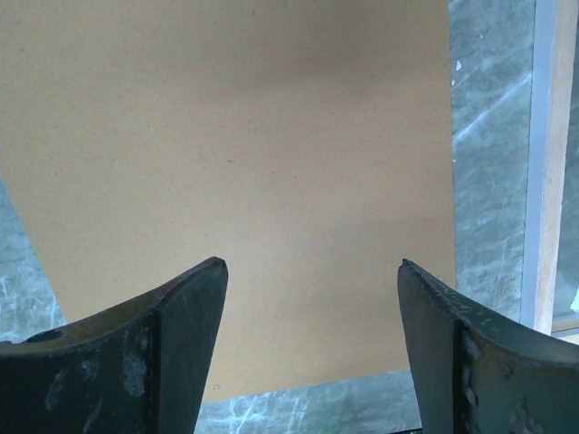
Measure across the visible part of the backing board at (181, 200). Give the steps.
Physical size ≈ 31.1 cm
Edge pixels: (12, 200), (451, 200)
Apparent size = 451 − 12 = 439 px
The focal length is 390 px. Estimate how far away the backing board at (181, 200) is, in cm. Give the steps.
Depth = focal length × physical size ÷ apparent size = 390 × 31.1 ÷ 439 = 27.6 cm
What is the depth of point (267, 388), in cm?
34.3
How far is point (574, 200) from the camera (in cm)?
29.8
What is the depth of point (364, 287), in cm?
31.2
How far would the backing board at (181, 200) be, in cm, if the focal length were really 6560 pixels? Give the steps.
Depth = focal length × physical size ÷ apparent size = 6560 × 31.1 ÷ 439 = 464.7 cm
